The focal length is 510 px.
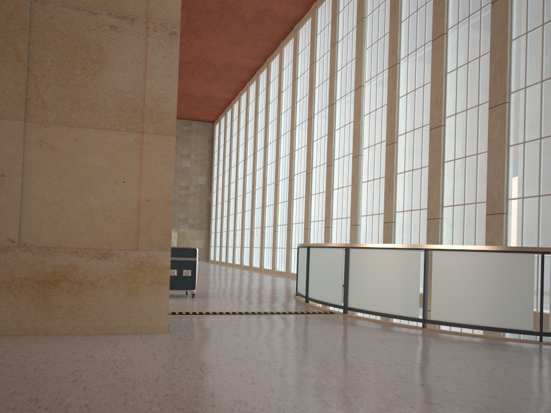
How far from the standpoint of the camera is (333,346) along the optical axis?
8.12 m

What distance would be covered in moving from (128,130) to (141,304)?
3.06m

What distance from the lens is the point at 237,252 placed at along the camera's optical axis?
49378 mm

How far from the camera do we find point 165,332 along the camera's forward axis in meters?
8.86

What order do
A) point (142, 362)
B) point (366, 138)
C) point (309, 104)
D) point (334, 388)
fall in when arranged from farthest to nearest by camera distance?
point (309, 104), point (366, 138), point (142, 362), point (334, 388)

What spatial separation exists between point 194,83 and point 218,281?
101 ft

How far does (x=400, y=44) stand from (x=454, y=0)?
367 cm

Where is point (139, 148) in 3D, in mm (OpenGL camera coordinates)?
(-2399, 1021, -9022)

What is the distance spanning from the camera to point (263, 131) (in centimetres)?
4328

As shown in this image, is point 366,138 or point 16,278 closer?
point 16,278

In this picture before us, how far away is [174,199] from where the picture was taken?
62581 millimetres

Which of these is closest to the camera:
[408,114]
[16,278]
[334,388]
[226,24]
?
[334,388]

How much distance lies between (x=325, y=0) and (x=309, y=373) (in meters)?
29.4

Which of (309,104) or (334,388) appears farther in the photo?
(309,104)

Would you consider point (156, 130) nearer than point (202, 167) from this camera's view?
Yes

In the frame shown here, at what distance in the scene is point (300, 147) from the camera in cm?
3427

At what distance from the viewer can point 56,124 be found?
863 cm

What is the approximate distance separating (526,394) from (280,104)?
34444mm

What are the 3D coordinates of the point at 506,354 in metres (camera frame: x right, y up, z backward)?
(3.67, -2.37, -7.95)

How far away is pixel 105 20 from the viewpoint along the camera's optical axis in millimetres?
9012

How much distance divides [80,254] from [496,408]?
6690 mm

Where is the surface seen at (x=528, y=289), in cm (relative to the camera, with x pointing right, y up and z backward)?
(473, -156, -938)

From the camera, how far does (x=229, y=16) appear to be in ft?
116
